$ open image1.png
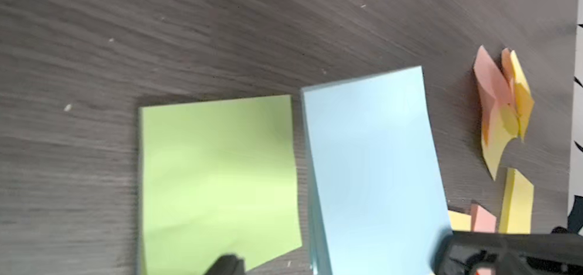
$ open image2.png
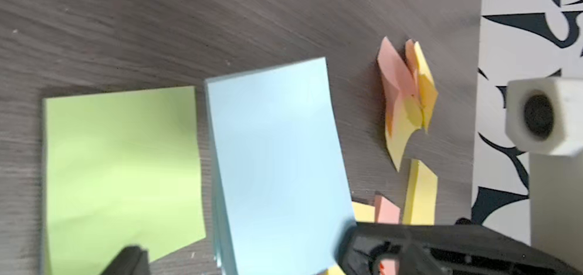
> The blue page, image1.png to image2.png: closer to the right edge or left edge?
Left edge.
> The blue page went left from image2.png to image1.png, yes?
No.
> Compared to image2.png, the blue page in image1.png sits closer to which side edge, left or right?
Right.
